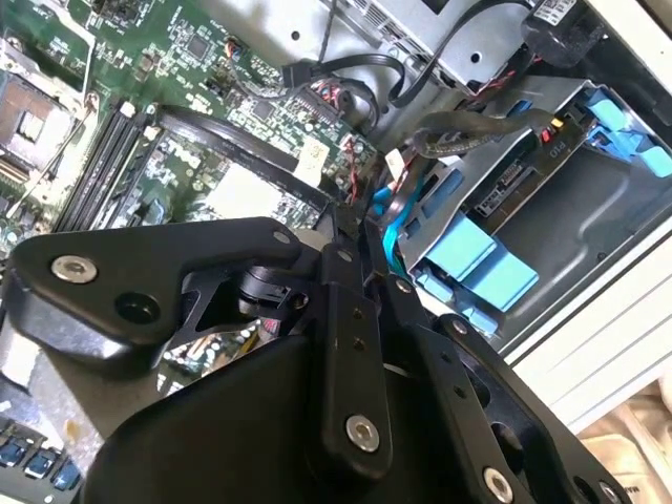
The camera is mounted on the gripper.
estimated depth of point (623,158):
21 centimeters.
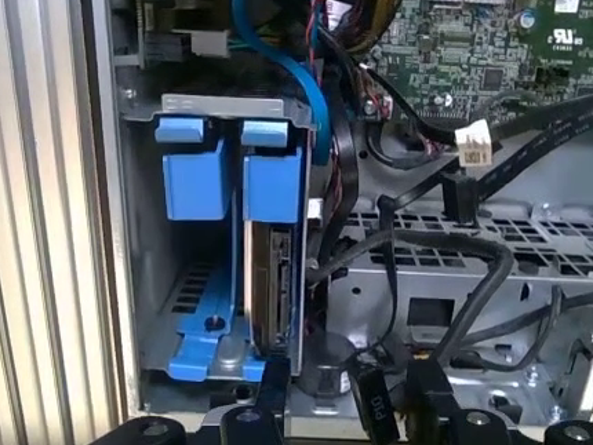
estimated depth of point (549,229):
34 centimeters.
